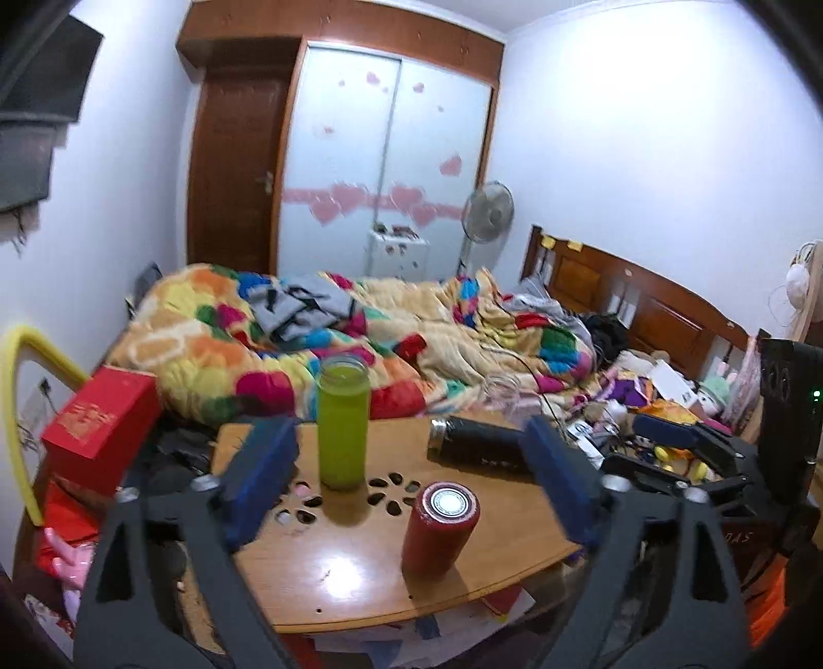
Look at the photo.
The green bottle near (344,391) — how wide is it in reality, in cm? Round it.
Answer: 6 cm
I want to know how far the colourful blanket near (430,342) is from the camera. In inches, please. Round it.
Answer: 34 in
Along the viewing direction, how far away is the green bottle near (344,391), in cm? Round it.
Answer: 32 cm
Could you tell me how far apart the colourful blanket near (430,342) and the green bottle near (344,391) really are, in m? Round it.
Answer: 0.56 m
